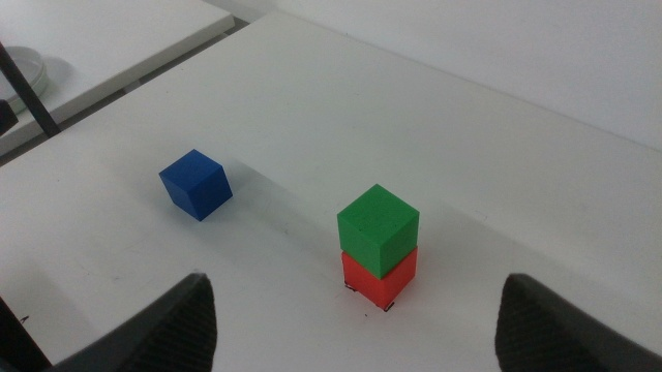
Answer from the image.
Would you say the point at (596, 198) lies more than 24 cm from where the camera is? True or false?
True

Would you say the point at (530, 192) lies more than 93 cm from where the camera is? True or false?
False

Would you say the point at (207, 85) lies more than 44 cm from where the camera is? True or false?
True

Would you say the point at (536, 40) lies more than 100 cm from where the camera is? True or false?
False

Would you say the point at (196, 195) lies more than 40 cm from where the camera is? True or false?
True

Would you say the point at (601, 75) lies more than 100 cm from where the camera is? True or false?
False

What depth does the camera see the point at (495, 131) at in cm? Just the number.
59.8

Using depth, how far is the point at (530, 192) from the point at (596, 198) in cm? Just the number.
6.9

